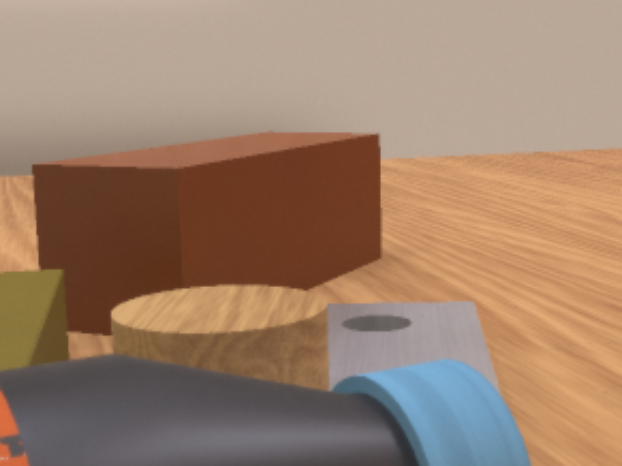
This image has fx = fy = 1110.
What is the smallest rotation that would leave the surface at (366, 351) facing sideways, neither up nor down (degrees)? Approximately 90°.
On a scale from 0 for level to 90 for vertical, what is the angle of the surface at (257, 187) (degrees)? Approximately 90°.
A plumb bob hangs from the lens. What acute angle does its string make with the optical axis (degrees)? Approximately 81°.
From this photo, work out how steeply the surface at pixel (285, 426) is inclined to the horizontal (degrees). Approximately 36°.
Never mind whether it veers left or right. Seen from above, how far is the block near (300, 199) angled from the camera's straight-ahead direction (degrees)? Approximately 27°.
